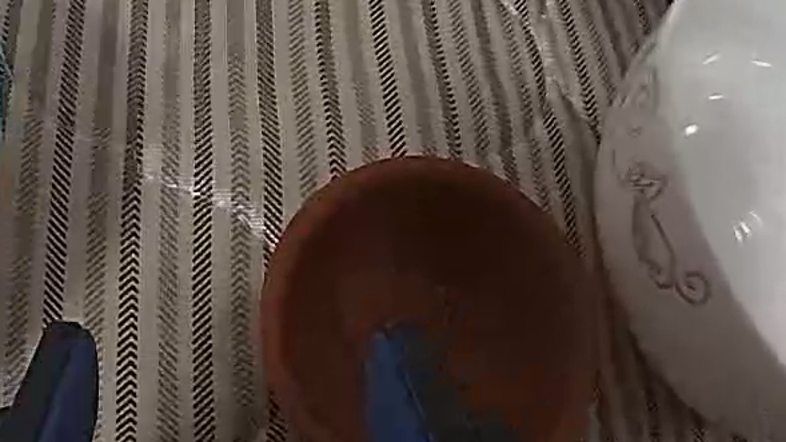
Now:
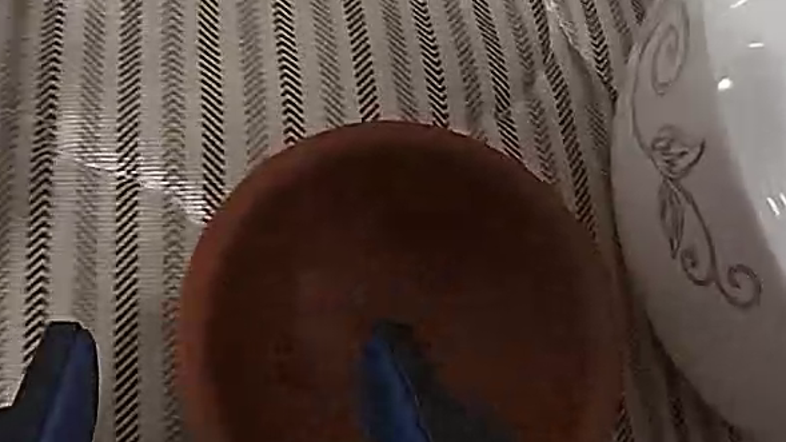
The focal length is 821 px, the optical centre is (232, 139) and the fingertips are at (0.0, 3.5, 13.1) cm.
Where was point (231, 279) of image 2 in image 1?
[294, 287]
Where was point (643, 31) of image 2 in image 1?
[624, 84]
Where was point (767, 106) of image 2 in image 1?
[727, 148]
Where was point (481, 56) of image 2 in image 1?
[489, 103]
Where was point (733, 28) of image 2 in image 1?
[699, 83]
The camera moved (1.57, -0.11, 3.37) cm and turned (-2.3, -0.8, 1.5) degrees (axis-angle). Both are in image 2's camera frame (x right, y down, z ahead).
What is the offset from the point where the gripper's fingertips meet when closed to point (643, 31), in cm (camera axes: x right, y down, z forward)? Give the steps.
Match in image 1: (624, 84)
Lens distortion: too large to triangulate
Depth ≈ 13.9 cm
Right of the camera ≈ 7.7 cm
Down from the camera ≈ -2.0 cm
Offset = (right, down, depth) - fingertips = (7.7, -2.0, 13.9) - (0.0, 3.5, 13.1) = (7.7, -5.5, 0.8) cm
Between the fingers? no
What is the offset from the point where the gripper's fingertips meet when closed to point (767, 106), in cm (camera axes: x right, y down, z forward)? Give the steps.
Match in image 1: (727, 148)
Lens distortion: too large to triangulate
Depth ≈ 15.6 cm
Right of the camera ≈ 12.0 cm
Down from the camera ≈ -0.8 cm
Offset = (right, down, depth) - fingertips = (12.0, -0.8, 15.6) - (0.0, 3.5, 13.1) = (12.0, -4.3, 2.5) cm
Between the fingers? no
